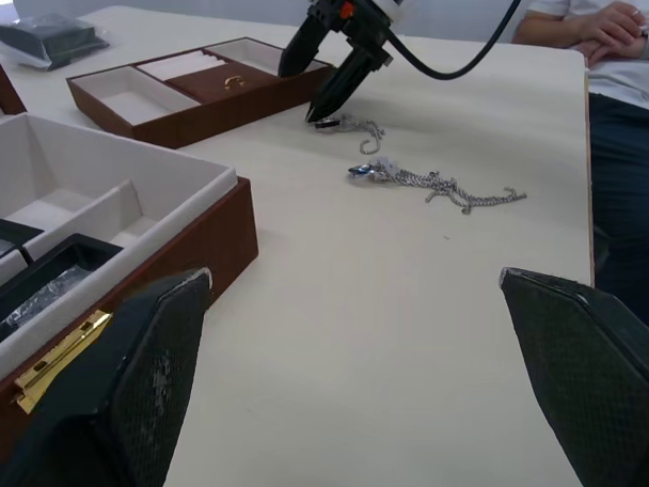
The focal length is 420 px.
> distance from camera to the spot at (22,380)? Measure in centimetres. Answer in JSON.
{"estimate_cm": 12.8}
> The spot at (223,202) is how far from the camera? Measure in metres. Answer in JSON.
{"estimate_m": 0.201}
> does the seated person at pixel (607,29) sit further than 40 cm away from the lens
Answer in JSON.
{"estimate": true}
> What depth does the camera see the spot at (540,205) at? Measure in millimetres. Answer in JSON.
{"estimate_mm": 279}
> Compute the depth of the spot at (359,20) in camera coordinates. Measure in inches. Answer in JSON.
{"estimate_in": 12.8}
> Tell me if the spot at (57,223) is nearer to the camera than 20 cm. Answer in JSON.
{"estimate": false}
